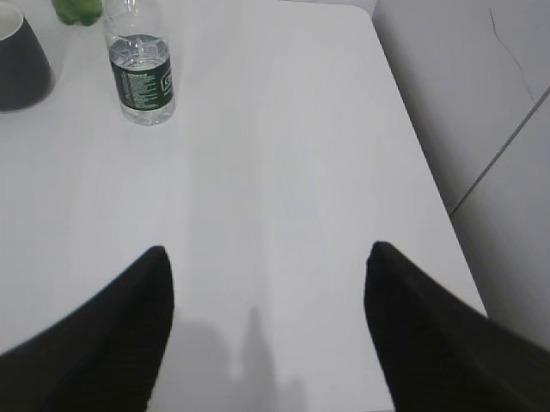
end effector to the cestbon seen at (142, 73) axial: 33.0 cm
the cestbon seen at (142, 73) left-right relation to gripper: Left
